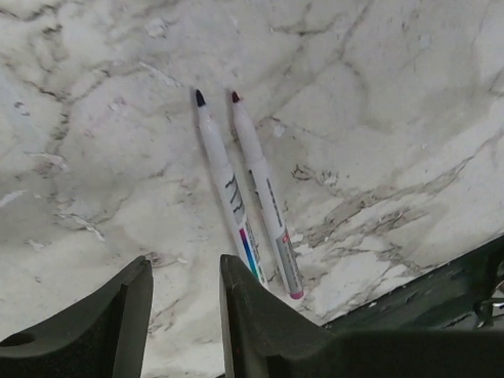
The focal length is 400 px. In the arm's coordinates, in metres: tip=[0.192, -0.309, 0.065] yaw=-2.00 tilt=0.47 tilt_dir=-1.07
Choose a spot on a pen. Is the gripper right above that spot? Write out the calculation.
Pen: pixel (256, 162)
Going straight down, the gripper lands at: (157, 201)
Gap right in the picture ~ 0.047 m
Gap up in the picture ~ 0.017 m
Picture right, in the arm's axes = (cos(yaw), sin(yaw)) = (cos(-2.00), sin(-2.00)) = (-0.416, -0.909)
Picture up, in the arm's axes = (-sin(yaw), cos(yaw)) = (0.909, -0.416)
Move = gap right * picture right + gap up * picture up = 0.047 * (-0.416, -0.909) + 0.017 * (0.909, -0.416) = (-0.004, -0.050) m
Target = tip + move = (0.192, -0.309) + (-0.004, -0.050) = (0.188, -0.359) m
Distance to move = sqrt((-0.004)**2 + (-0.050)**2) = 0.050 m
Lined up (within 0.02 m)? 0.050 >= 0.02, so no
